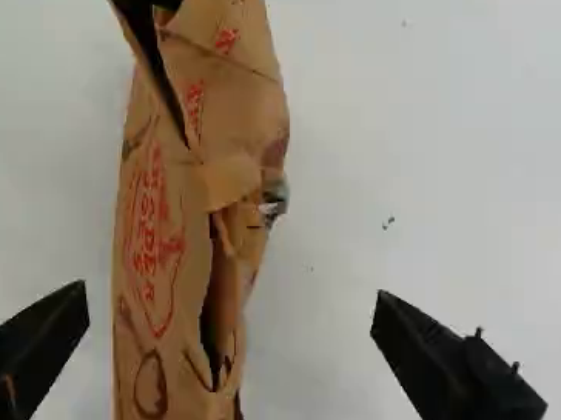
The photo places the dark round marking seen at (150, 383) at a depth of 10.5 in.
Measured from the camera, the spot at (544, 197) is 21.5 in away.
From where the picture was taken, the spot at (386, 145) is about 19.8 in away.
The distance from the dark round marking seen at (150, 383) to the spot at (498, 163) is 19.7 in.
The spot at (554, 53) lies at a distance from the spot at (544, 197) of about 7.3 in.
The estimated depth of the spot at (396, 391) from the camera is 23.4 in.
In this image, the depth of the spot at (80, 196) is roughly 18.2 in.
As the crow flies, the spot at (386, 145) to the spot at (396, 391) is 15.0 in.
